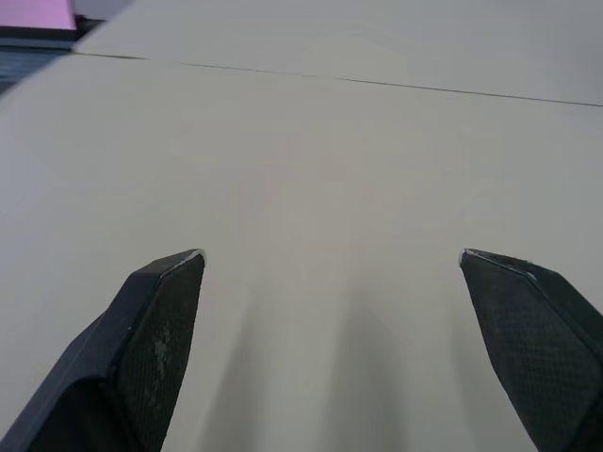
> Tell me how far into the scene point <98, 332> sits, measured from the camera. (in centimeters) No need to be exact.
6cm
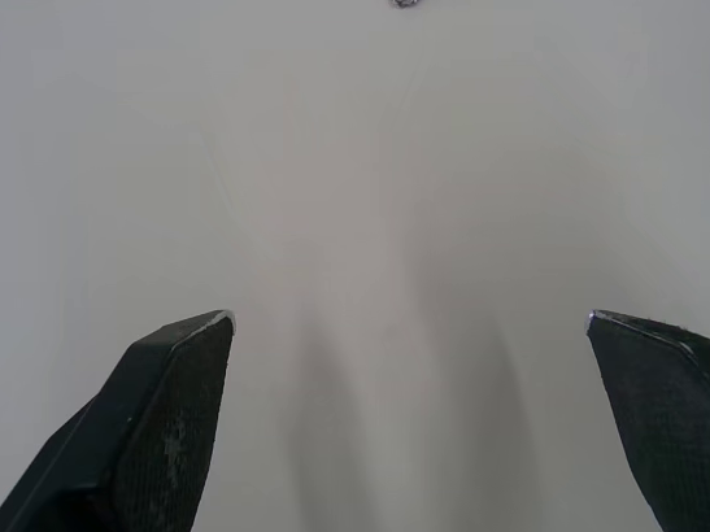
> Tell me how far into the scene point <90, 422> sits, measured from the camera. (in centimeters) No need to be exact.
6cm
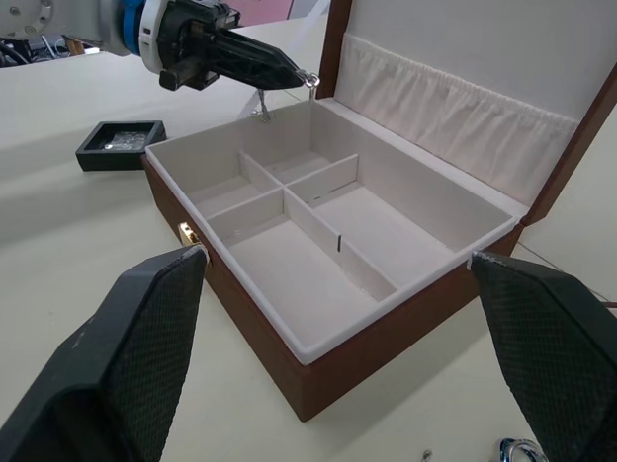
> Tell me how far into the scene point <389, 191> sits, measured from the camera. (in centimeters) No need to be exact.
32cm
